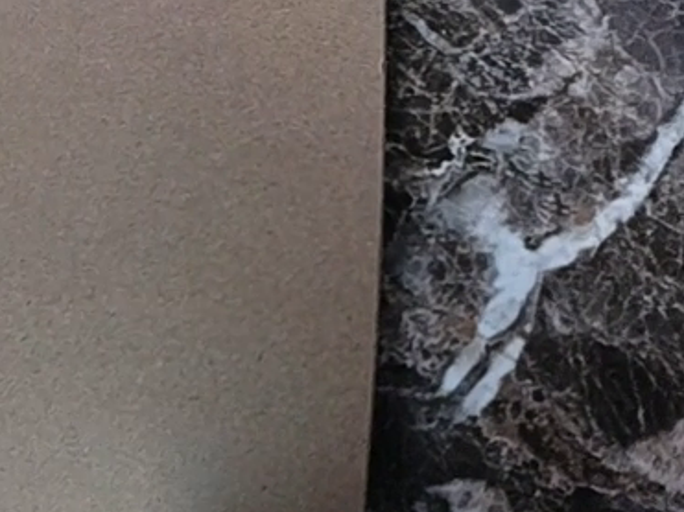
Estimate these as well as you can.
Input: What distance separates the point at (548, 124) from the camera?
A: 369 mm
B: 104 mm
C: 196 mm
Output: B: 104 mm
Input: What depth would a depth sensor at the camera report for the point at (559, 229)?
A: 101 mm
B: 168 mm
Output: A: 101 mm
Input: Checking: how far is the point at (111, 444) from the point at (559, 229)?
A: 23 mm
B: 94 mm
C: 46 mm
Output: B: 94 mm
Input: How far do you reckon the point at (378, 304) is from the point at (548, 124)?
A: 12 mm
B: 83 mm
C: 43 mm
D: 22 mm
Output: C: 43 mm
